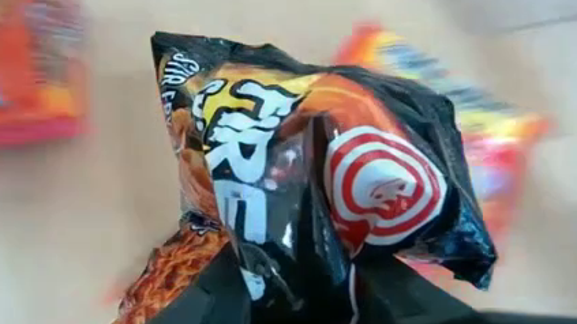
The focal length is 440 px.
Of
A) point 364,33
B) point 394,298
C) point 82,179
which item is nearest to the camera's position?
point 394,298

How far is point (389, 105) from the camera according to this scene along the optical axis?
0.092 meters

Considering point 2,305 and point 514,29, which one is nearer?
point 2,305

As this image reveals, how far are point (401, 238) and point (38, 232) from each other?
23.9 centimetres

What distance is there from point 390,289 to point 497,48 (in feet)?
1.141

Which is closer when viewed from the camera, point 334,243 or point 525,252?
point 334,243

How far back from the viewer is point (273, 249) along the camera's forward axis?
7.8cm

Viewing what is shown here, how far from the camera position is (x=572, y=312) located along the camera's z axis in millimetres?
280

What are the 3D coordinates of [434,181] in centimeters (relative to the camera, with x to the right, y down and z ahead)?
(2.6, 0.4, 8.4)

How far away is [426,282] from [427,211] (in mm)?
14

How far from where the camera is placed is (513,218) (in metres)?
0.302

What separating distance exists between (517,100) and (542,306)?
0.493 ft

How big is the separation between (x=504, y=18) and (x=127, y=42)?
302mm

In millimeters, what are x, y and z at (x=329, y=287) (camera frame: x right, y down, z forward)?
(7, 23, 80)

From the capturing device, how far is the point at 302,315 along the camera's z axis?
0.080 metres

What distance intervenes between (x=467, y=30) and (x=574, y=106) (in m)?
0.097

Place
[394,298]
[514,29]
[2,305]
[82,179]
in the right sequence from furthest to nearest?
[514,29] → [82,179] → [2,305] → [394,298]

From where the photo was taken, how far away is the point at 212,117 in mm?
85

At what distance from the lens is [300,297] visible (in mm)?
79

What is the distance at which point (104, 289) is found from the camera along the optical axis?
0.792 feet

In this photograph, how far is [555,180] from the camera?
32.0 centimetres

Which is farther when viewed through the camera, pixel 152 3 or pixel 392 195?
pixel 152 3

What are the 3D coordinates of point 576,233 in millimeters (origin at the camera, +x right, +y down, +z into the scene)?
(185, 47, 304)
